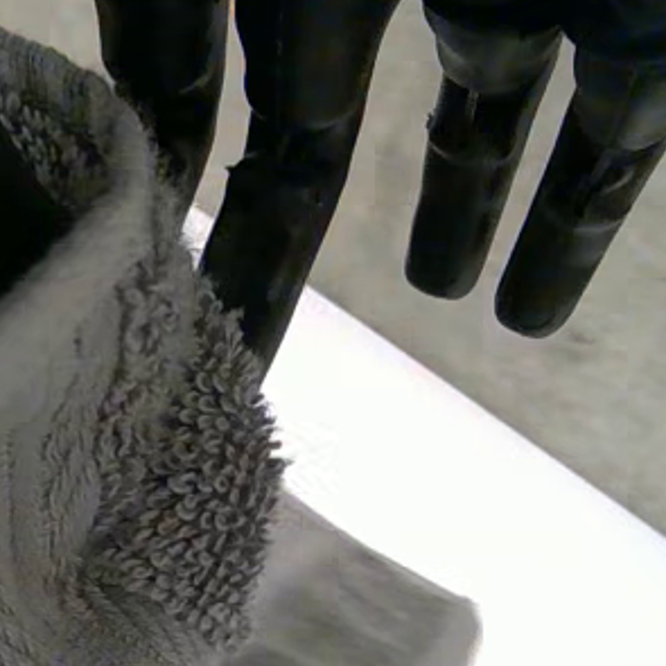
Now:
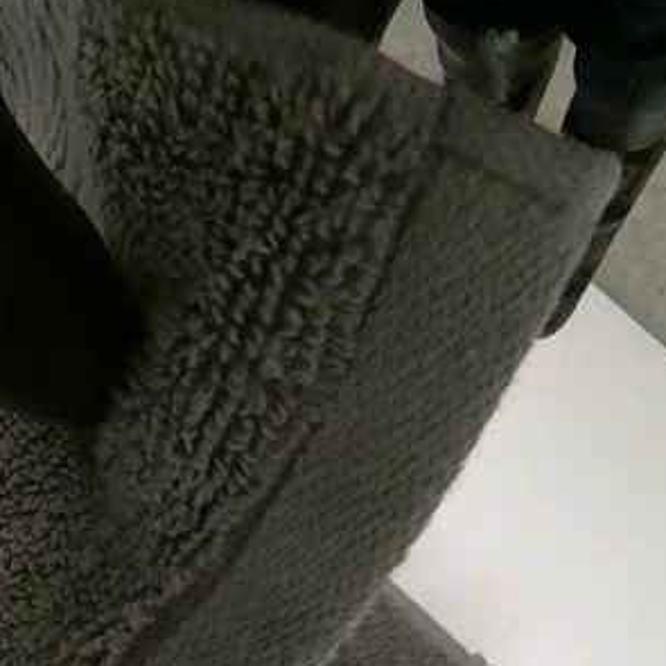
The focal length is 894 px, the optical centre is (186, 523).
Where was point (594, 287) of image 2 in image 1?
[465, 397]
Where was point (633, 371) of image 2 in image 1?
[522, 470]
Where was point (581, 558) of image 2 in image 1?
[531, 645]
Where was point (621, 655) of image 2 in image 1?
out of view
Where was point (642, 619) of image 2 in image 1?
out of view
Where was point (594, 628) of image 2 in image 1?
out of view
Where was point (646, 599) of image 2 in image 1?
out of view
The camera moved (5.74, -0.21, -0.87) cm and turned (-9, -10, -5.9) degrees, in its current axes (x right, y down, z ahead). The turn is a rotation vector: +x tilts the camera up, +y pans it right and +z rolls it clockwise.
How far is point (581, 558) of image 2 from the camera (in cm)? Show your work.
Same point in image 1: (531, 645)
Lens distortion: small
With the camera's turn undone = (531, 645) rotated by (9, 10, 5.9) degrees = (711, 554)
Disparity in x = 711 − 581 = 130 px
Pixels from centre = 711 − 186 = 525 px
Depth = (focal length × move right − pixels from centre × move ahead) ÷ disparity = (894 × 5.74 − 525 × (-0.87)) ÷ 130 = (5131.56 − (-456.75)) ÷ 130 = 5588.31 ÷ 130 = 43.0 cm
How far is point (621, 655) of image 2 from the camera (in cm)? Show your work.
Same point in image 1: out of view, so can't triangulate
Depth ≈ 40.1 cm
